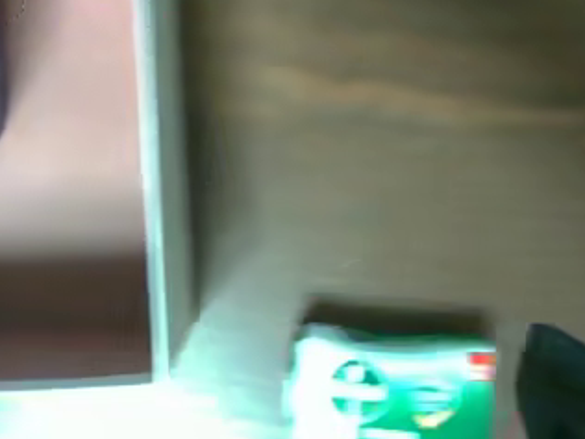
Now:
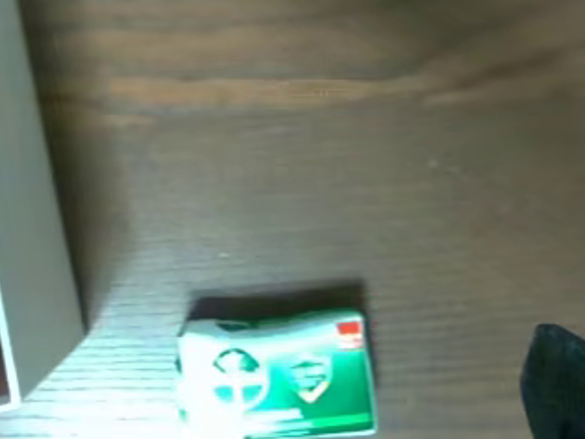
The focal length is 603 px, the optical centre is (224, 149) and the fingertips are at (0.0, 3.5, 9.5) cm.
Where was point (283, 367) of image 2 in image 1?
[405, 387]
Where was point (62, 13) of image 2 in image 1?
out of view
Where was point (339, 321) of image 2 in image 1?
[472, 350]
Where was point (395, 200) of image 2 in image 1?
[533, 234]
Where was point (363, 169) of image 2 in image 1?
[506, 197]
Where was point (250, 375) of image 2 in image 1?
[371, 390]
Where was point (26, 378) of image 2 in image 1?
[171, 358]
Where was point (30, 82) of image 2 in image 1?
[177, 57]
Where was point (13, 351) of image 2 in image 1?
[166, 322]
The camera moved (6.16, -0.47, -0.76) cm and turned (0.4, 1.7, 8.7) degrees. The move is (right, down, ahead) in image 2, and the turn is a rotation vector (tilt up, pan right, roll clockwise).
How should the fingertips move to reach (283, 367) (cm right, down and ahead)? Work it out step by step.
Same point in image 1: (405, 387)
Lens distortion: small
Corrected for the turn = (405, 387) rotated by (-0.4, -1.7, -8.7) degrees = (420, 361)
Disparity in x = 420 - 283 = 137 px
Pixels from centre = 420 - 224 = 196 px
Depth = (focal length * move right - pixels from centre * move ahead) / disparity = (603 * 6.16 - 196 * (-0.76)) / 137 = (3714.48 - (-148.96)) / 137 = 3863.44 / 137 = 28.2 cm
Right of the camera = (x - centre x) * depth / focal length = (283 - 224) * 28.2 / 603 = 2.8 cm
Down from the camera = (y - centre y) * depth / focal length = (367 - 149) * 28.2 / 603 = 10.2 cm
Offset = (right, down, depth) - fingertips = (2.8, 10.2, 28.2) - (0.0, 3.5, 9.5) = (2.8, 6.7, 18.7) cm
Would the fingertips close on that exact spot? no
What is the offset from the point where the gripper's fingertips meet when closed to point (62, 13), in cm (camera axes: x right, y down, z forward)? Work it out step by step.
Same point in image 1: out of view, so can't triangulate
Estimated depth ~ 31.9 cm
Right of the camera = (x - centre x) * depth / focal length = (62 - 224) * 31.9 / 603 = -8.6 cm
Down from the camera = (y - centre y) * depth / focal length = (13 - 149) * 31.9 / 603 = -7.2 cm
Offset = (right, down, depth) - fingertips = (-8.6, -7.2, 31.9) - (0.0, 3.5, 9.5) = (-8.6, -10.7, 22.4) cm
Would the fingertips close on that exact spot? no
